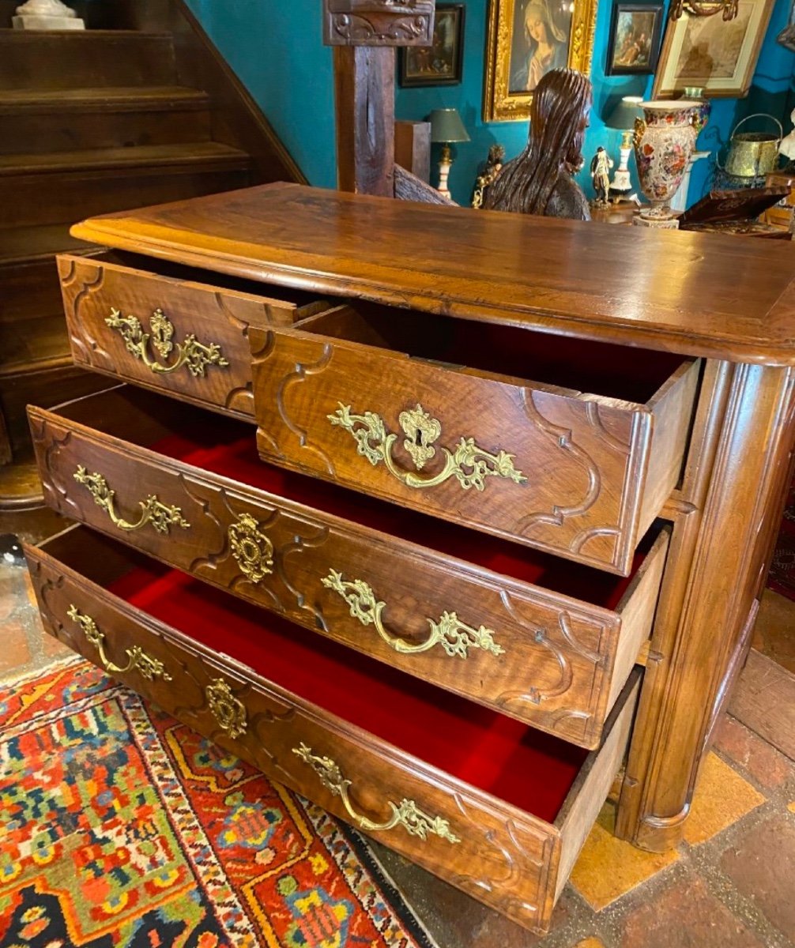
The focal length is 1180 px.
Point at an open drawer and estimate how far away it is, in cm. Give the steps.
Location: (352, 561)
Edge pixels: (34, 433), (627, 670)
Size in pixels = √((627 - 34)² + (670 - 433)²) = 639 px
Real size ≈ 109.1 cm
Distance = focal length · real size / size in pixels = 1180 · 109.1 / 639 = 201.5 cm
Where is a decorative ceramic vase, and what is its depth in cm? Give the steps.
Location: (664, 151)
Edge pixels: (653, 219), (672, 101)
Size in pixels = √((672 - 653)² + (219 - 101)²) = 120 px
Real size ≈ 41.7 cm
Distance = focal length · real size / size in pixels = 1180 · 41.7 / 120 = 410.1 cm
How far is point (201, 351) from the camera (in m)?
2.055
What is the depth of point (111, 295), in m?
2.116
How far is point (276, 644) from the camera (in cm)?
224.0
